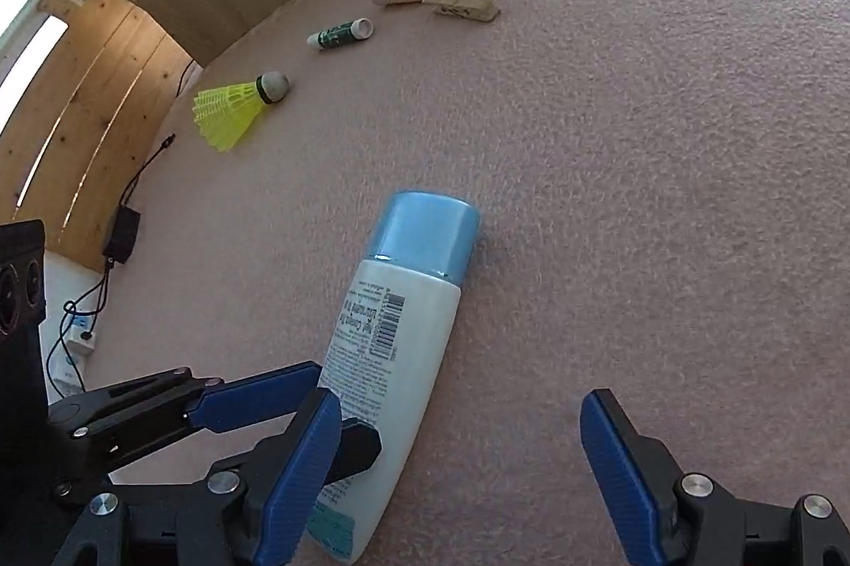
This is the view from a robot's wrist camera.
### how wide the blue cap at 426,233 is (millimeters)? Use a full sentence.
The blue cap at 426,233 has a width of 35 mm.

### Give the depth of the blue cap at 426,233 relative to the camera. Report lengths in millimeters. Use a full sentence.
The blue cap at 426,233 appears at a camera distance of 152 mm.

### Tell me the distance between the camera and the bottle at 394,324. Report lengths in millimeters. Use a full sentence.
From the viewpoint of this photo, the bottle at 394,324 is 145 mm away.

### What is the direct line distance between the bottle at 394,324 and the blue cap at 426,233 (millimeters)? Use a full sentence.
The segment joining the bottle at 394,324 and the blue cap at 426,233 has a length of 33 mm.

